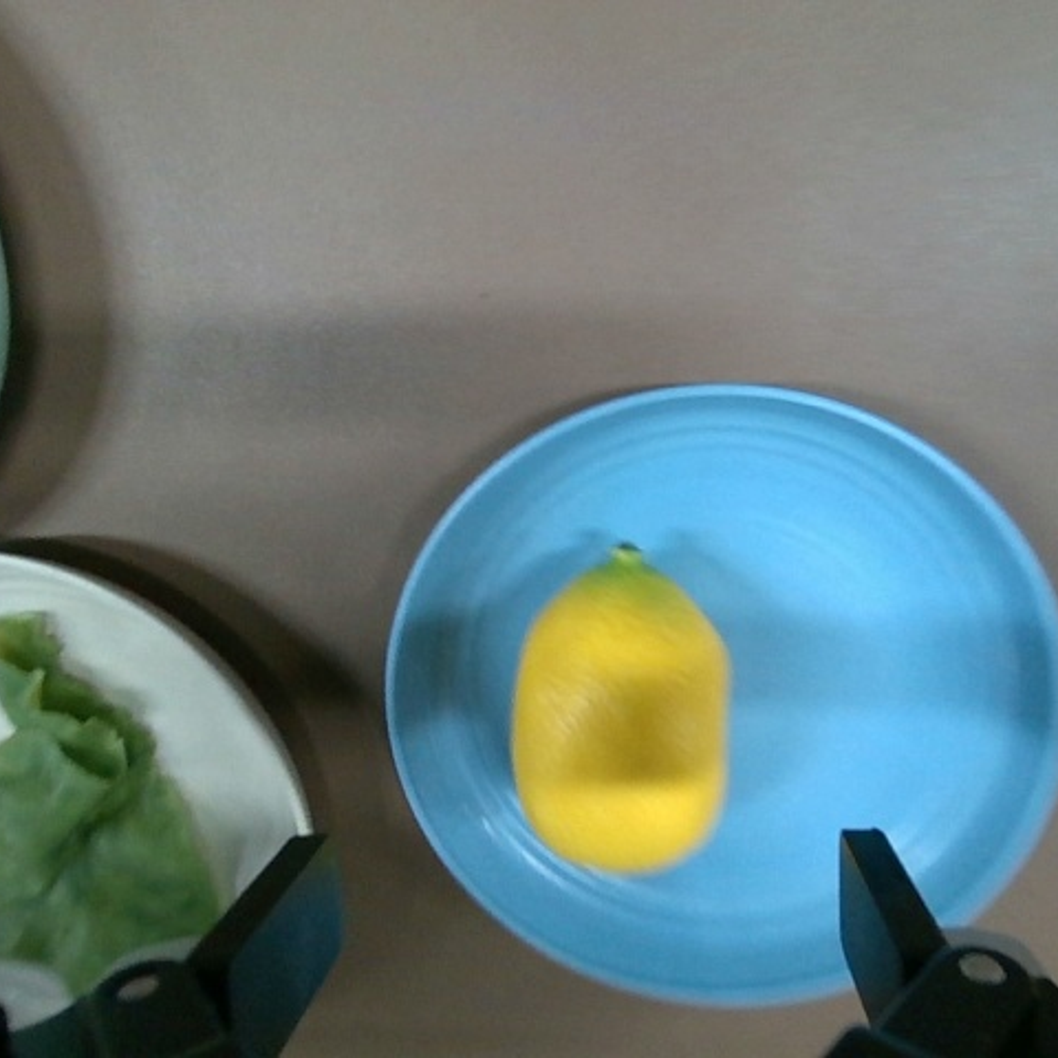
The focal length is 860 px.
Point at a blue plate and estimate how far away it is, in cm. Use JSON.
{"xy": [895, 640], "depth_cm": 25.0}
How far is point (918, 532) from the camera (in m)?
0.236
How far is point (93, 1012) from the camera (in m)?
0.099
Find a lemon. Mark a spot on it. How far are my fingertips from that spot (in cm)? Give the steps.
Where the fingertips would meet: at (590, 843), depth: about 16.4 cm
Lemon: at (622, 719), depth: about 21.0 cm
Ahead = object depth - fingertip depth = 21.0 - 16.4 = 4.6 cm
Right of the fingertips: about 0.5 cm
Down from the fingertips: about -1.4 cm
Straight-line distance = sqrt(ahead^2 + right^2 + down^2) = sqrt(4.6^2 + 0.5^2 + (-1.4)^2) = 4.8 cm
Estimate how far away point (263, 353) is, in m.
0.252
